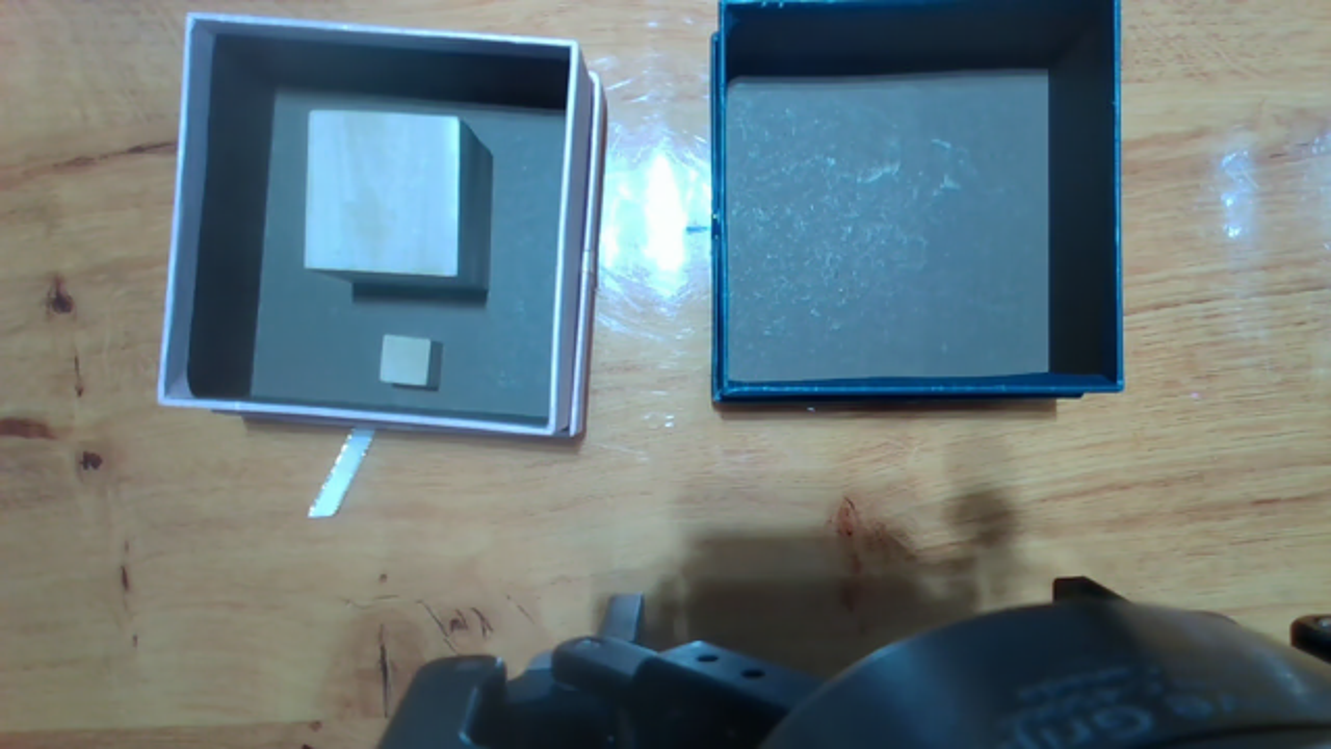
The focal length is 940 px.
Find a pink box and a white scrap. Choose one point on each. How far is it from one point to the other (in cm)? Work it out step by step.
Pink box: at (181, 252), depth ≈ 35.0 cm
White scrap: at (340, 477), depth ≈ 42.5 cm
Difference across the image ≈ 9.6 cm
Depth difference = 42.5 - 35.0 = 7.5 cm
Straight-line distance = √(difference across the image² + depth difference²) = √(9.6² + 7.5²) = 12.2 cm
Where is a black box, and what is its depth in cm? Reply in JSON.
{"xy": [1094, 209], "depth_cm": 36.5}
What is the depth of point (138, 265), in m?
0.426
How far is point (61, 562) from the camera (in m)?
0.429
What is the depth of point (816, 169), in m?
0.416
